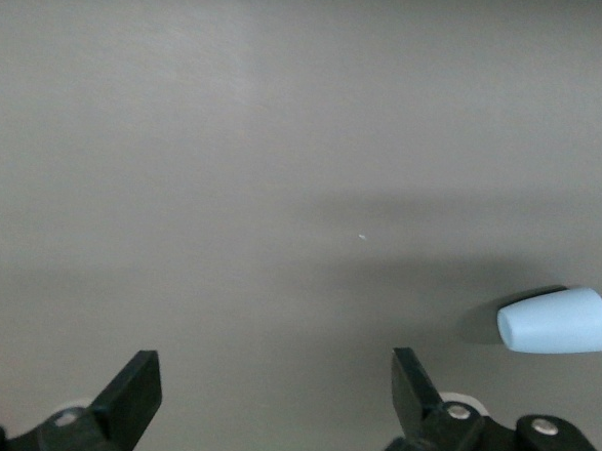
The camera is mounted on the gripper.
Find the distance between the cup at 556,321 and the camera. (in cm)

47.3 cm

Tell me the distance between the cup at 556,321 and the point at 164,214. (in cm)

49.4 cm

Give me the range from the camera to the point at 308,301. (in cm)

52.2 cm

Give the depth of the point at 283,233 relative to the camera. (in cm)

49.9 cm

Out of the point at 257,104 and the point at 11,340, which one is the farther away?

The point at 11,340

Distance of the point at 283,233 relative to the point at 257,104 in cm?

15.8 cm

